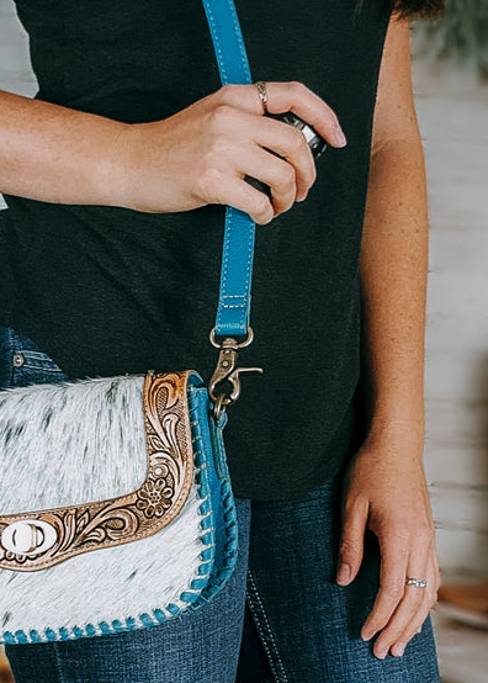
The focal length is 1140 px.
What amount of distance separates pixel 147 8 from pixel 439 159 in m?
1.39

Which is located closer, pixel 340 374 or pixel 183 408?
pixel 183 408

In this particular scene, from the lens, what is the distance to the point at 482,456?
2027 millimetres

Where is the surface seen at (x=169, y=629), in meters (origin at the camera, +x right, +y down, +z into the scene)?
(-0.04, 0.15, 0.61)

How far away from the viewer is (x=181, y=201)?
0.56 meters

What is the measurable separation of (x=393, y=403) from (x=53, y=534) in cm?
30

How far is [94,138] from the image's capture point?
1.83ft

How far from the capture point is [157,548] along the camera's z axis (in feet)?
1.86

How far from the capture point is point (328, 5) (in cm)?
68

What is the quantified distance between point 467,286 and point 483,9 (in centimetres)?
47

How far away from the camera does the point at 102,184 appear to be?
560 mm

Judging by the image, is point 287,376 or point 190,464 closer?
point 190,464

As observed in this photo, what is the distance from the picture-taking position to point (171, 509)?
564mm

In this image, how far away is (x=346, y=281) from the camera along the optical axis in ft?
2.40

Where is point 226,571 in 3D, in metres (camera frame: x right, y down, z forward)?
(-0.01, 0.11, 0.57)

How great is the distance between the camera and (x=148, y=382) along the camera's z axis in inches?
22.7

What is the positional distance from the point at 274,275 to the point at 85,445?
159 millimetres

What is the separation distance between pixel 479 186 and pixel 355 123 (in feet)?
4.22

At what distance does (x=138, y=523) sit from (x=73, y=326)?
13 centimetres

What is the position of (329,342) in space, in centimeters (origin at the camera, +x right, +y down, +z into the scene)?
(5, 0, 72)

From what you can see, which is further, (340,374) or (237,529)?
(340,374)
